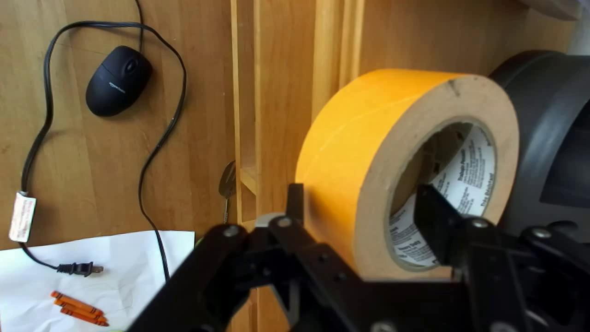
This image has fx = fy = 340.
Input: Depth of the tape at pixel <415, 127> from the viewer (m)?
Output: The depth is 0.134 metres.
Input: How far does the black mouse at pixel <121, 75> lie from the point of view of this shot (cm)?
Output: The depth is 46.5 centimetres.
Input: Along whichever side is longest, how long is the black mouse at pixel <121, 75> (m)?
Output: It comes to about 0.107 metres.
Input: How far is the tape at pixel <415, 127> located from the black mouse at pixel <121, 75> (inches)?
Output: Just about 17.8 inches.
